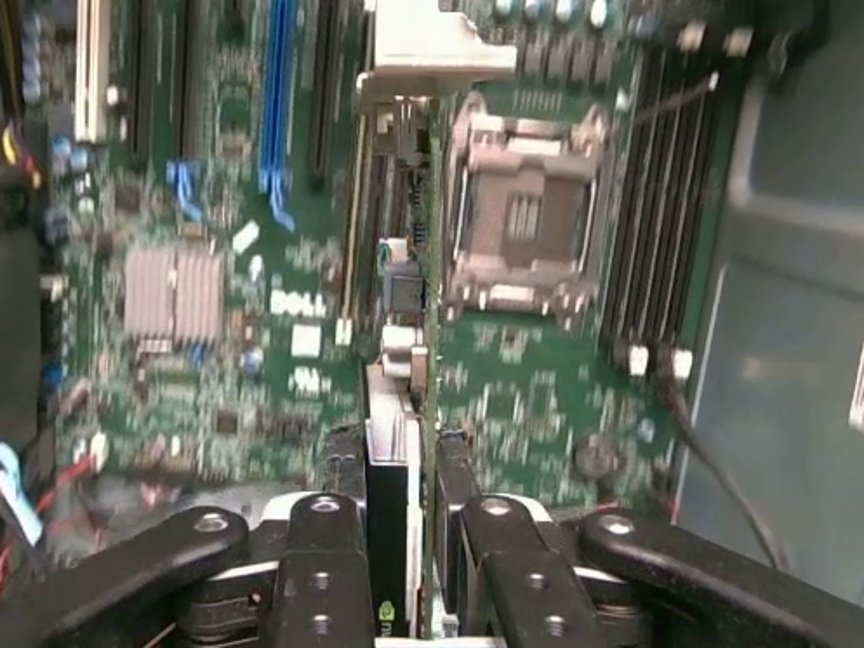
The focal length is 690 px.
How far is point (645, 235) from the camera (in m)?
0.312
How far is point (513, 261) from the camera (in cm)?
31.6
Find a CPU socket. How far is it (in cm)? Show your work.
Pixel: (527, 179)
Endpoints: (515, 312), (534, 120)
Size in the image = √((534 - 515)² + (312 - 120)²) = 193 px
Real size ≈ 8.8 cm
Depth = focal length × real size / size in the image = 690 × 8.8 / 193 = 31.5 cm
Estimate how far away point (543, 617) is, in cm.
7.8
